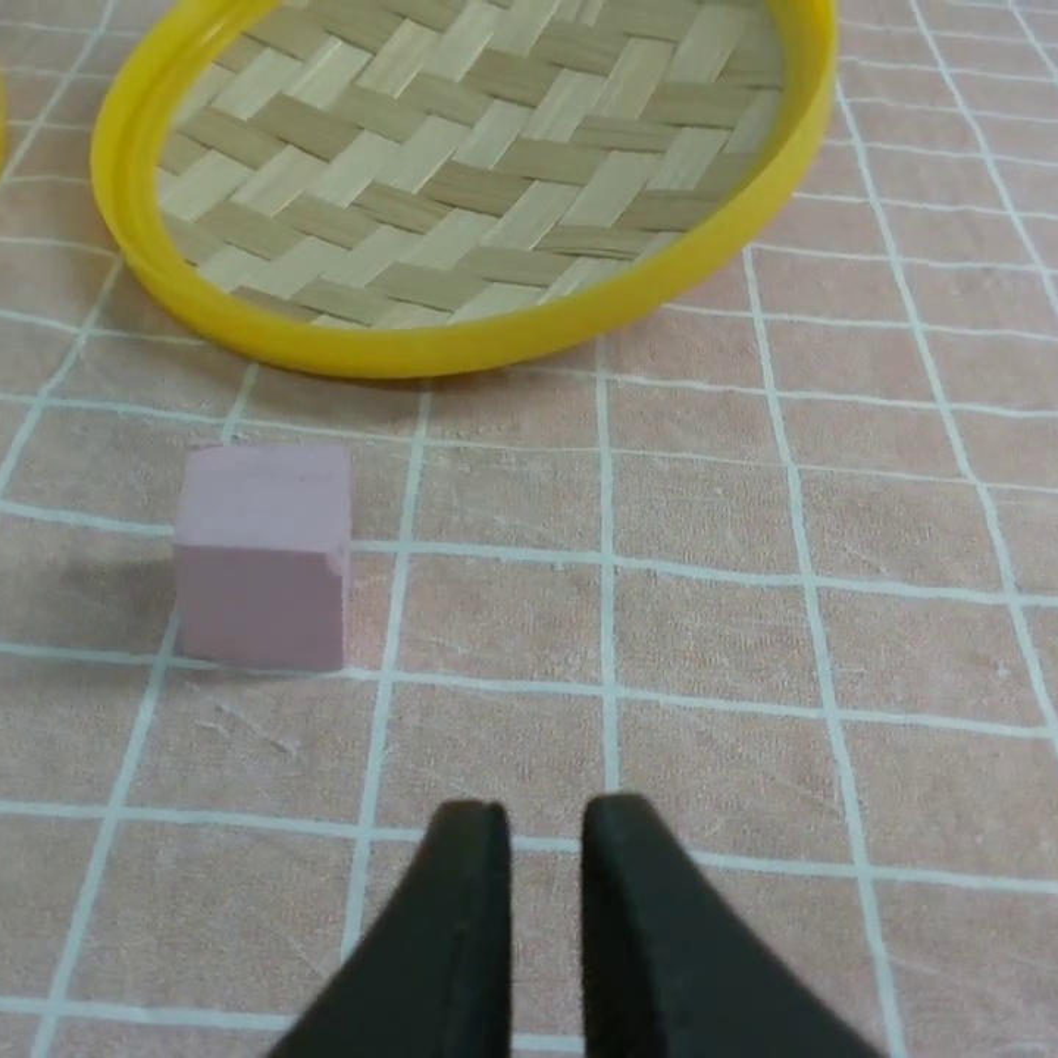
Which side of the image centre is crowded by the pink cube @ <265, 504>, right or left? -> Left.
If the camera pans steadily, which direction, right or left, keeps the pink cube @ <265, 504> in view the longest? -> Left.
